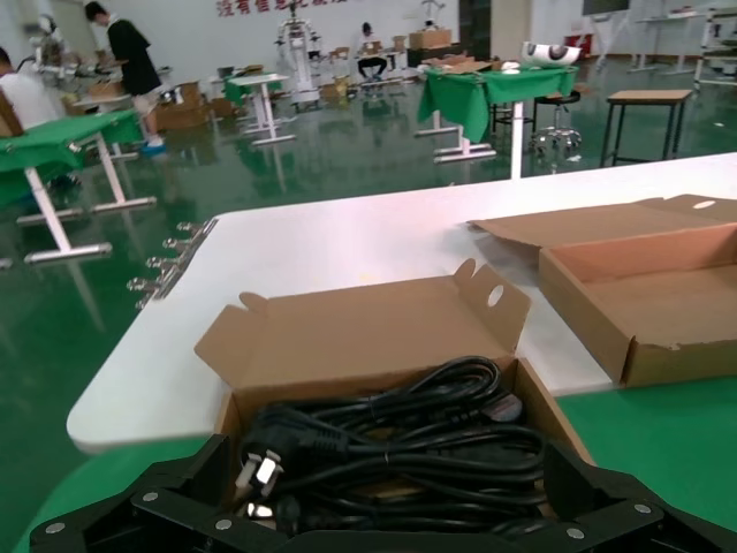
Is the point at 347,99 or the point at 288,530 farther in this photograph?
the point at 347,99

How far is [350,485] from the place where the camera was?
29.2 centimetres

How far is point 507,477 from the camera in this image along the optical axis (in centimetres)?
26.2

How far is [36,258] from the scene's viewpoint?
277.0 centimetres

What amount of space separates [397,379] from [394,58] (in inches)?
258.04

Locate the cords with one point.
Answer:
(403, 444)

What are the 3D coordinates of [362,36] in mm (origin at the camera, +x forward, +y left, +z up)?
(6183, 46, 3270)

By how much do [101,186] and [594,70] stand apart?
6.05 metres

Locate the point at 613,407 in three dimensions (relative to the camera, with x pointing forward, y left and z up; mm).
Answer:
(364, -201, -108)

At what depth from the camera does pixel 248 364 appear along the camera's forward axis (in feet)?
1.33

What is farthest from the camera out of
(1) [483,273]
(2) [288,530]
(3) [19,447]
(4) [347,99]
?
(4) [347,99]

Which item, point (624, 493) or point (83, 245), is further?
point (83, 245)

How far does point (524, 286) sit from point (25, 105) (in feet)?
15.80

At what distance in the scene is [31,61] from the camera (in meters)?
4.73

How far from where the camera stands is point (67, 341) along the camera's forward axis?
1956 mm

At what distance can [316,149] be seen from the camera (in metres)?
4.61

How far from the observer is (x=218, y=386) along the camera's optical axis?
43.2 cm

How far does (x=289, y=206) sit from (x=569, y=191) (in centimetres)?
50.6
